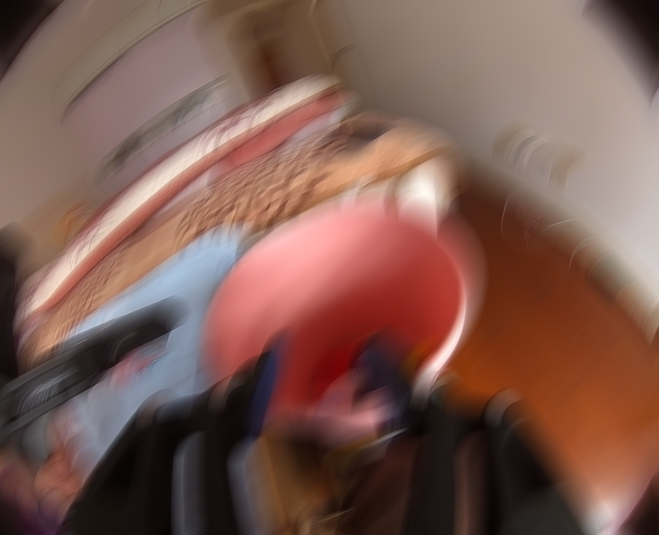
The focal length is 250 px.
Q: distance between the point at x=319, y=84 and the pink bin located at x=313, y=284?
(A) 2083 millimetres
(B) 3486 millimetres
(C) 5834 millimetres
B
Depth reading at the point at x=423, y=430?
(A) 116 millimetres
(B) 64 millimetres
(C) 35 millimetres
B
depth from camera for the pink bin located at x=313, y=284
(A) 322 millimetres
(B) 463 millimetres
A
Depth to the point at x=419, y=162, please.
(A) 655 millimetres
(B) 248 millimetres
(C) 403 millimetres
C
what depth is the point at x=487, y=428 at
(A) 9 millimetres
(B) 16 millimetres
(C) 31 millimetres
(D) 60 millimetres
D
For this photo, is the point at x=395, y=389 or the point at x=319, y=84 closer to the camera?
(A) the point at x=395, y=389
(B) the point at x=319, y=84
A
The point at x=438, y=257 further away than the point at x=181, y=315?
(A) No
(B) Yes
A
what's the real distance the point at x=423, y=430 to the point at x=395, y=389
19 millimetres.
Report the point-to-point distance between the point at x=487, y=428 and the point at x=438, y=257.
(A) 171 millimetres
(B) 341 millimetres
A
